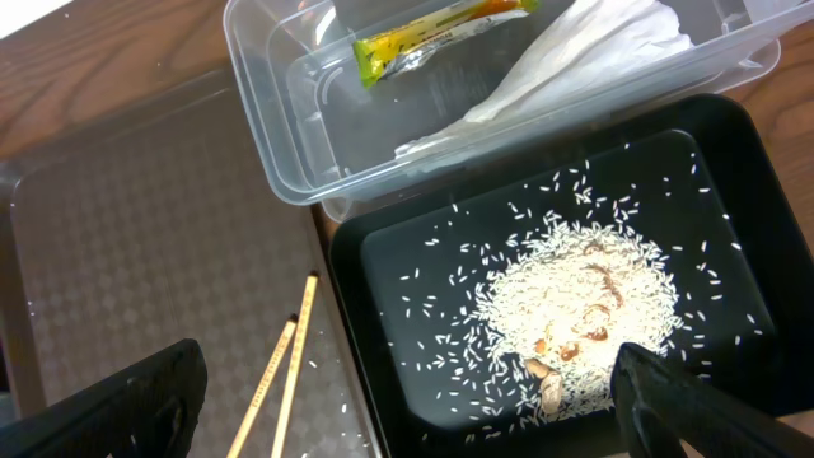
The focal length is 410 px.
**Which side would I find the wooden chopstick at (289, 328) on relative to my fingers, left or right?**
left

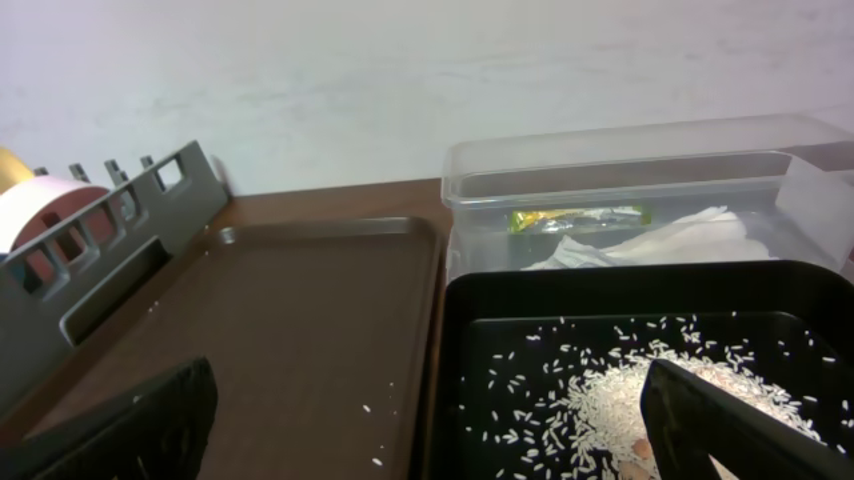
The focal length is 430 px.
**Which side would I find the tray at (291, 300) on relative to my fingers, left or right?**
left

